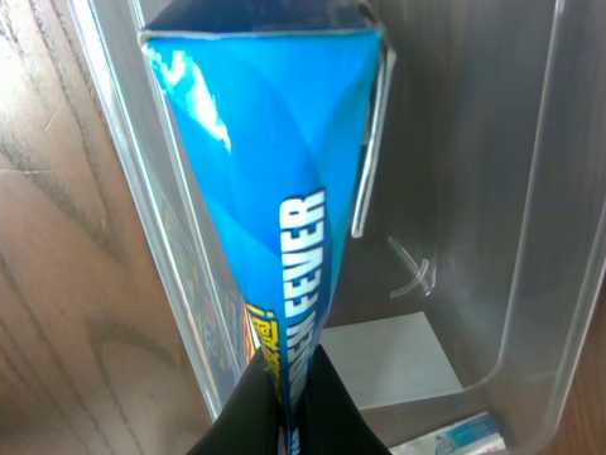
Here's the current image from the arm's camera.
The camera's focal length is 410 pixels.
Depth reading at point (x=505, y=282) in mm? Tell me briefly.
About 262 millimeters.

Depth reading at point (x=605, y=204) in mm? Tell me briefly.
About 242 millimeters.

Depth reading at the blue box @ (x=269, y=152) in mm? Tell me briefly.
About 57 millimeters.

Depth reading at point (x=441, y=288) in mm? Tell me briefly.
About 258 millimeters.

